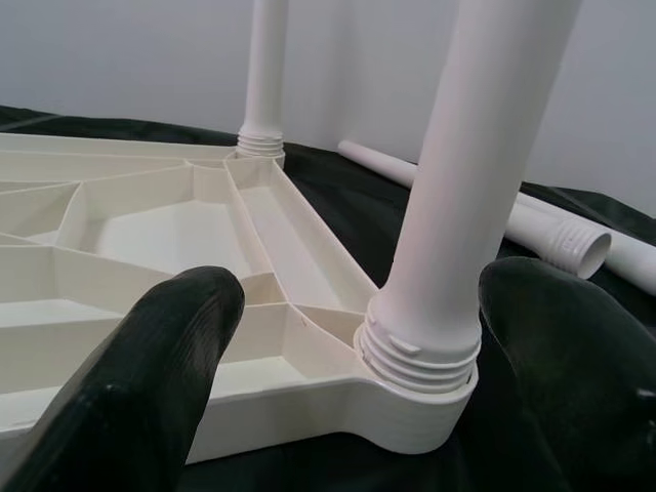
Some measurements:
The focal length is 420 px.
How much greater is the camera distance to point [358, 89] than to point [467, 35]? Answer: Around 18.0 inches, I think.
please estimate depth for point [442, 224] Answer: Maybe 6.3 inches.
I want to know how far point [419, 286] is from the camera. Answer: Roughly 6.6 inches.
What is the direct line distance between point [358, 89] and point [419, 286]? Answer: Close to 19.1 inches.
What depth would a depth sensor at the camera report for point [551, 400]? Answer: Roughly 2.9 inches from the viewpoint.
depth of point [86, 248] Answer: I'd say 11.1 inches.
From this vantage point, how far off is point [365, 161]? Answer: Somewhere near 21.8 inches.
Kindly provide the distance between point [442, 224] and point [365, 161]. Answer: My estimate is 16.0 inches.
